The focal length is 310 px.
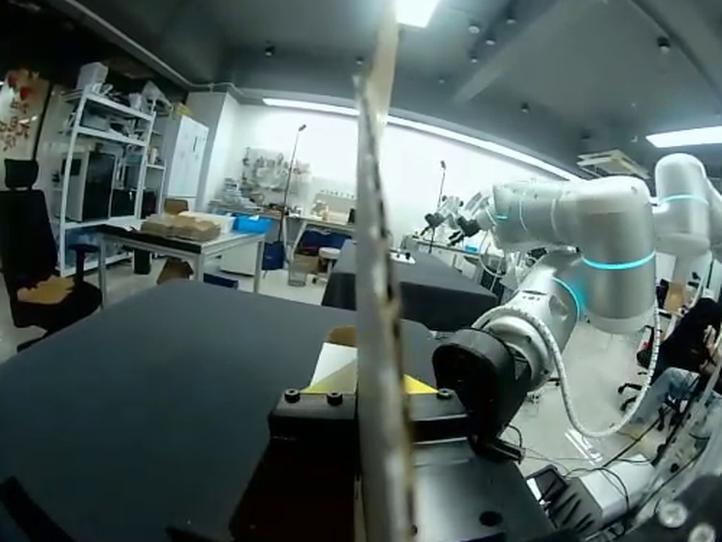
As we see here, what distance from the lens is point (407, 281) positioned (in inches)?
49.25

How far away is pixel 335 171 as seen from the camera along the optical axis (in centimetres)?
472.1

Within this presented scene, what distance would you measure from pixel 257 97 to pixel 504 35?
3.787 meters

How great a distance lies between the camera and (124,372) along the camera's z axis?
308 mm

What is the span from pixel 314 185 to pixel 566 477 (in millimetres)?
4820

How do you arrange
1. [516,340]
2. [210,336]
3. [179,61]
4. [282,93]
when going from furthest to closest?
[282,93]
[179,61]
[210,336]
[516,340]

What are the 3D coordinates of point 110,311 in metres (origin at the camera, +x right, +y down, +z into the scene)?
(-0.491, 0.086, 0.442)

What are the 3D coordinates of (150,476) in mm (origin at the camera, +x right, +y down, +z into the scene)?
(-195, 193, 181)

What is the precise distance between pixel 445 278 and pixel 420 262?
0.352 metres

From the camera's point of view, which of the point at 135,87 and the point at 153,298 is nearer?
the point at 153,298

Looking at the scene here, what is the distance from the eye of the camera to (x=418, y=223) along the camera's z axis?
485.8 centimetres

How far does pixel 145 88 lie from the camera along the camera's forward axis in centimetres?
235.6

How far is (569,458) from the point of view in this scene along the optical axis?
1.108 meters

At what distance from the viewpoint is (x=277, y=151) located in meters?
4.619

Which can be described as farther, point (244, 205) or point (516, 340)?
point (244, 205)

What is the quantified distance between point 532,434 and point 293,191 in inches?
179.40

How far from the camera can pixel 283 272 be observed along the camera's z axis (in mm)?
4063
